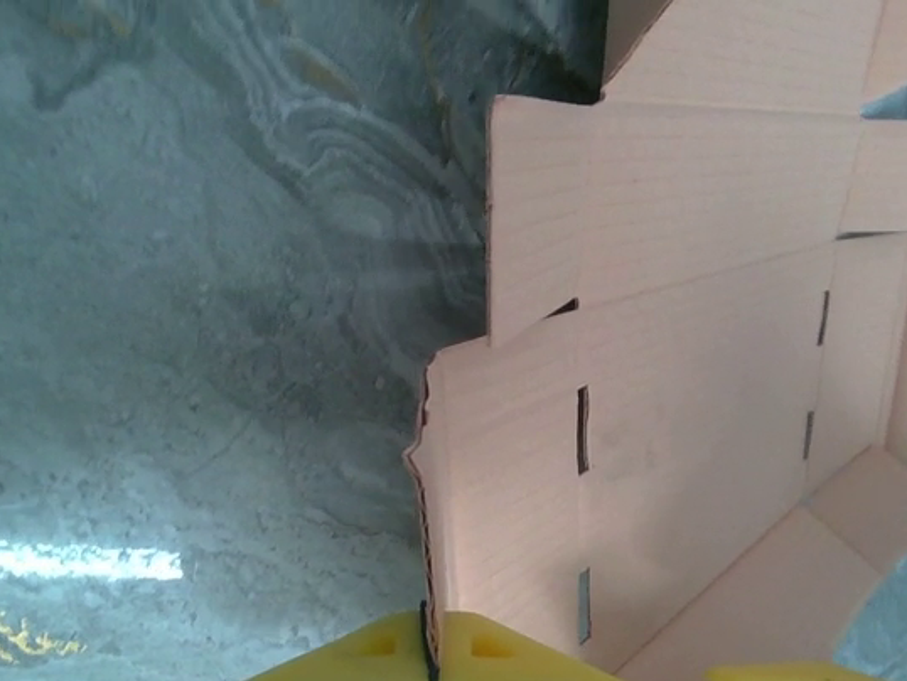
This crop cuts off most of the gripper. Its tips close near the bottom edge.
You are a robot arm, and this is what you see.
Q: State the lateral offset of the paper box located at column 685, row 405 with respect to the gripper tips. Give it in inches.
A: 2.7 inches to the right
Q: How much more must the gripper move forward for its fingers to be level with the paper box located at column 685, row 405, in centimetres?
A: around 9.5 centimetres
